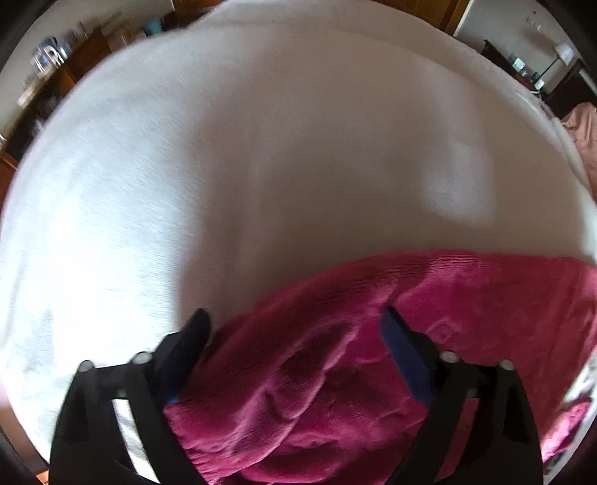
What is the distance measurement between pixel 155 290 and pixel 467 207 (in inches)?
8.55

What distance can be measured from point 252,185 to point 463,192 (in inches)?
5.72

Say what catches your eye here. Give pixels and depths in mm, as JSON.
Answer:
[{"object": "waistband", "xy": [317, 354], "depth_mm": 101}]

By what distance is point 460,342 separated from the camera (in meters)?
0.12

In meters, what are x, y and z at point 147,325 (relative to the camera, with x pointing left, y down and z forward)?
(0.097, 0.050, 0.120)

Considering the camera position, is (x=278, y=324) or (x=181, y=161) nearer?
(x=278, y=324)

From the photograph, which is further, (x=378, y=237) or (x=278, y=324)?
(x=378, y=237)

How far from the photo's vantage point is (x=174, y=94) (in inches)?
4.96

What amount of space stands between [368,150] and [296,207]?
0.06 m

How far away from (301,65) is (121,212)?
16.8cm

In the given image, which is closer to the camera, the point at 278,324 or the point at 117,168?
the point at 278,324

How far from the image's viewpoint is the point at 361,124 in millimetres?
132

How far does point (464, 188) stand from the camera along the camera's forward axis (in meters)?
0.13

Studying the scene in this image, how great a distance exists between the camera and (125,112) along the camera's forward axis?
0.403 ft

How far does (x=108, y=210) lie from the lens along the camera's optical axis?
0.389ft

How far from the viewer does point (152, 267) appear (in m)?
0.12

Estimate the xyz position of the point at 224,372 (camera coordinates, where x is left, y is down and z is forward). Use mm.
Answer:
(30, 52, 82)

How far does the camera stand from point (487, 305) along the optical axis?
11.4 centimetres
